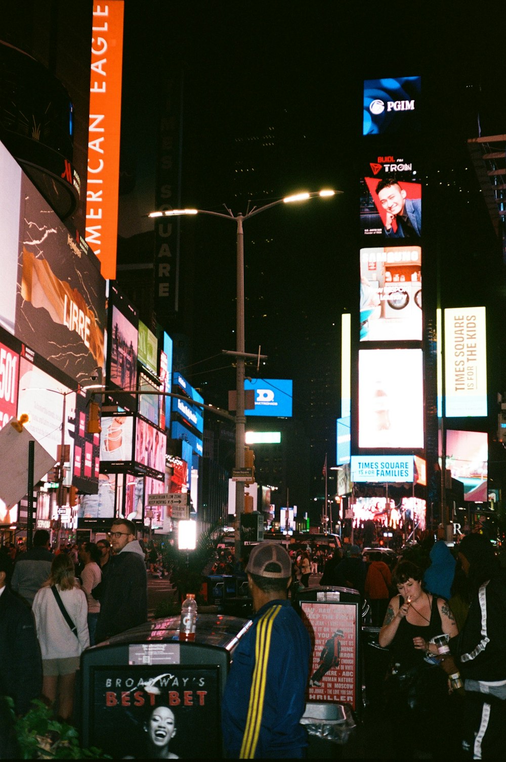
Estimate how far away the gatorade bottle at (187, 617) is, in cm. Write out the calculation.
Opposite edges: (190, 593), (186, 641)
Actual size ≈ 34.7 cm
Size in the image = √((190 - 186)² + (641 - 593)²) = 48 px
Focal length ≈ 840 px
Distance = focal length × actual size / size in the image = 840 × 34.7 / 48 = 607.3 cm
